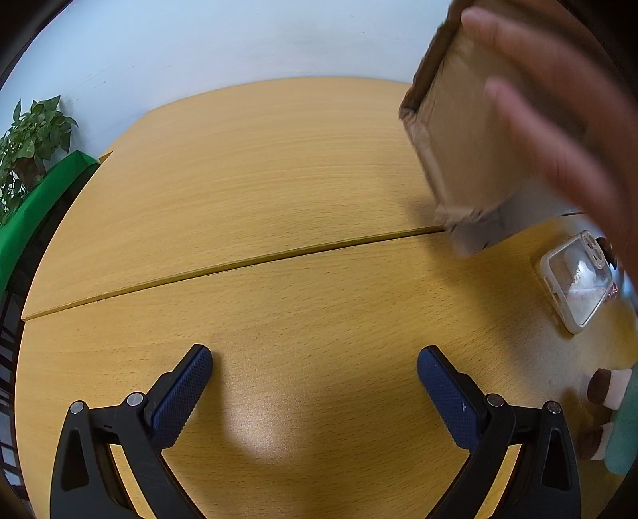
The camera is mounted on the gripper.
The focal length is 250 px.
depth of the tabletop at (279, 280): 136 millimeters
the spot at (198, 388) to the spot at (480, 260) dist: 189 millimeters
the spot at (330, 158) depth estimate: 204 millimeters
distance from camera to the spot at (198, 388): 91 millimeters
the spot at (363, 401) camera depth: 102 millimeters
